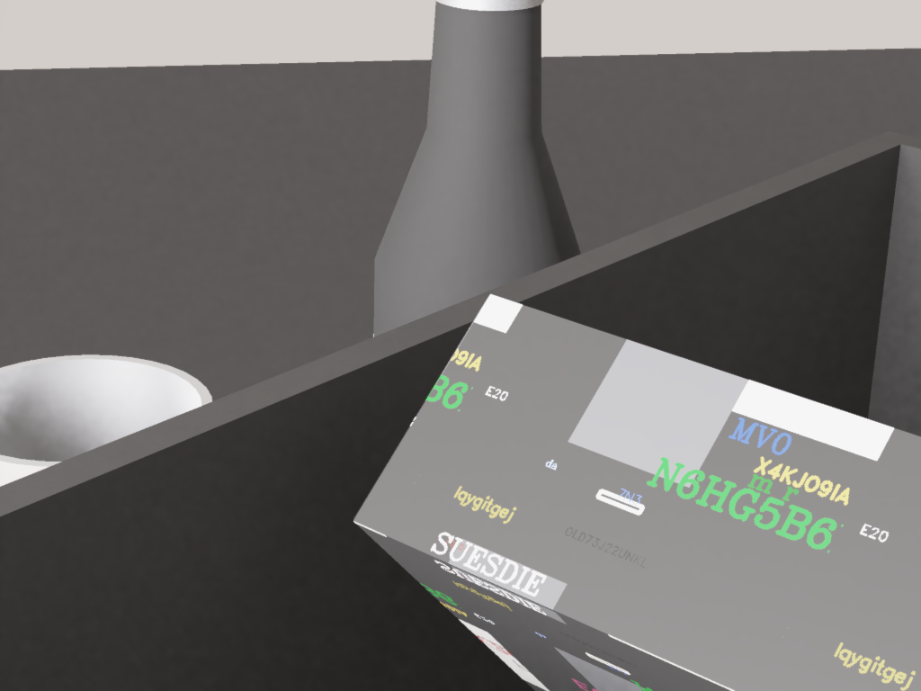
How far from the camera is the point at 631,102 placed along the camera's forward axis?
4670 mm

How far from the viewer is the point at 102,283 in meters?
3.46

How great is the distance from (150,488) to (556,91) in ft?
14.54

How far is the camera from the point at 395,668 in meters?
0.44

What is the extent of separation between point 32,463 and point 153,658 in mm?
122

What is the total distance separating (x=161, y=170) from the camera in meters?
4.07

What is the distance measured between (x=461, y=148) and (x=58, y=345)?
9.014ft

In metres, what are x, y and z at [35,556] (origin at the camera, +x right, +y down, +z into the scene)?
(-0.076, 0.038, 0.348)

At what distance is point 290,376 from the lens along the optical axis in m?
0.40

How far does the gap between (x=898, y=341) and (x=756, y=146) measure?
12.590 feet

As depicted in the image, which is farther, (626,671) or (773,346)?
(773,346)

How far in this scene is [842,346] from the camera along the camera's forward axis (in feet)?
1.88

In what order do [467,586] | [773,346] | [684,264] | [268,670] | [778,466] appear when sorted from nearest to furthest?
[778,466] < [467,586] < [268,670] < [684,264] < [773,346]

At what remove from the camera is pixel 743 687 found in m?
0.31

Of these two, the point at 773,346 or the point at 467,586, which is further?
the point at 773,346

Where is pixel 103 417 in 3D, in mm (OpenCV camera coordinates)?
(-102, 21, 557)

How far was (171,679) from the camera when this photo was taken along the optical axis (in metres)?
0.39

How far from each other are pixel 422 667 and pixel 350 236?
329.5 centimetres

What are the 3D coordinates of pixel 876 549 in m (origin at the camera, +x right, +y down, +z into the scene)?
(0.067, 0.033, 0.314)

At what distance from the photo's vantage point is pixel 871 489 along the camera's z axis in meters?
0.32

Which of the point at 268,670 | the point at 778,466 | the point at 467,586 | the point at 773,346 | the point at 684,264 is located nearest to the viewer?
the point at 778,466

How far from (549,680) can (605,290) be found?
10.5 centimetres
